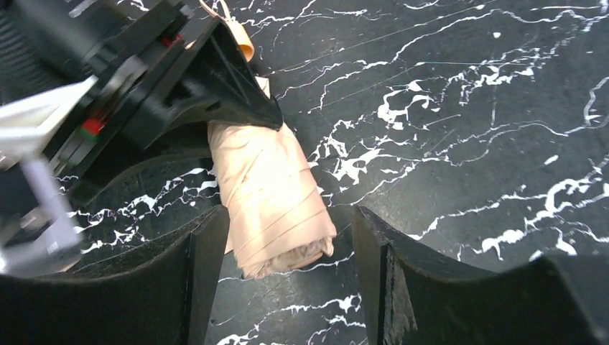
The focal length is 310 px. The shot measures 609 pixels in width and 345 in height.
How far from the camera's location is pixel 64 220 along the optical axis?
0.097 m

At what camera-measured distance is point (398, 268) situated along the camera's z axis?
0.081 m

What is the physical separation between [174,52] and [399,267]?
12.4 centimetres

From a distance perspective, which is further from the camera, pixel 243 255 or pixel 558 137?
pixel 558 137

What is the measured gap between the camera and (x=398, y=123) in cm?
23.8

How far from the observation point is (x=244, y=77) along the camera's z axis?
0.667 ft

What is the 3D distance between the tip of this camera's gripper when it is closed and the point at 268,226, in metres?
0.042

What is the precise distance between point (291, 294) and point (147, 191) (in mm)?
147

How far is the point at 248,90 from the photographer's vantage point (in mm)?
200

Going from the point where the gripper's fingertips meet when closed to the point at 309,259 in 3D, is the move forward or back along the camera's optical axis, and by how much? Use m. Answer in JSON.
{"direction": "forward", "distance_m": 0.050}

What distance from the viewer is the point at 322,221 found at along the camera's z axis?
19.2 cm

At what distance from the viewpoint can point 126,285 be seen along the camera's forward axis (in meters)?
0.064

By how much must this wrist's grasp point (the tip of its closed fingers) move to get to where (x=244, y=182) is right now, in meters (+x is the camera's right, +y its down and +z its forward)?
(-0.029, -0.013, 0.042)

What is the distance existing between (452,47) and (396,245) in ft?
0.691

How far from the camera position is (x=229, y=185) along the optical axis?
0.195 m

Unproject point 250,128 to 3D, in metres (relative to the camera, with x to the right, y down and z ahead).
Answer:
(-0.035, -0.030, 0.199)

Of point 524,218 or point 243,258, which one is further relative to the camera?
point 524,218

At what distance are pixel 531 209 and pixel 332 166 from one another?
0.142 m

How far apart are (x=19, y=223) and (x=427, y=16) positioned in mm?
280

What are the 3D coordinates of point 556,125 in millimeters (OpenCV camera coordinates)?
(180, -36, 220)

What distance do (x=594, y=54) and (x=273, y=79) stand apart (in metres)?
0.239

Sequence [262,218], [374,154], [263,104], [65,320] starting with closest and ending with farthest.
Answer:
[65,320] → [262,218] → [263,104] → [374,154]

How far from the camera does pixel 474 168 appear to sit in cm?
22.4

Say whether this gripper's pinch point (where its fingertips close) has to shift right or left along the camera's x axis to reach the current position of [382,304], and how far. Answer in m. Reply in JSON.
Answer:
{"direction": "right", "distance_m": 0.032}

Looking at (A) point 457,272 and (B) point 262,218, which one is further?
(B) point 262,218

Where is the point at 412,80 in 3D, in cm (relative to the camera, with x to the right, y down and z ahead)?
(8.4, -7.4, 24.2)

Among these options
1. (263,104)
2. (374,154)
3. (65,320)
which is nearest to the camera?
(65,320)
